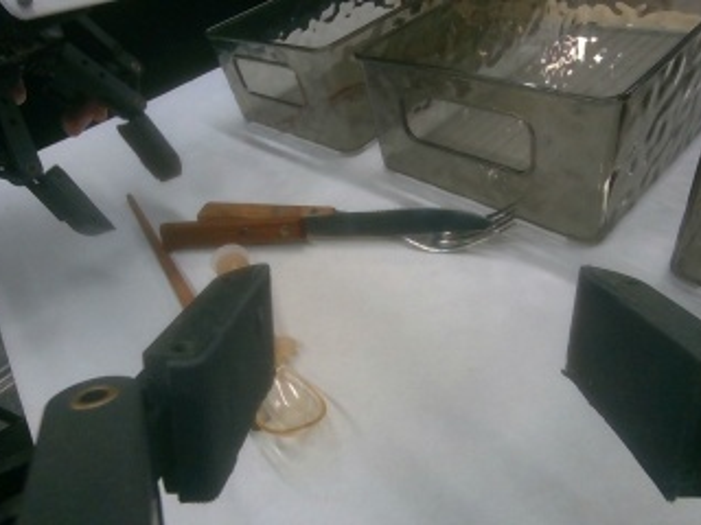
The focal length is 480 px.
- camera depth of point column 277, row 316: 0.243 meters
- point column 213, row 355 ↔ point column 417, row 375 distance: 0.141 meters
- point column 277, row 316 → point column 161, row 324 length: 0.066 meters
- deeper object, point column 592, row 53 vs point column 417, row 375: point column 592, row 53
- point column 161, row 324 distance to camera: 0.260 meters
- farther from viewpoint point column 213, row 355 vs point column 513, row 53: point column 513, row 53
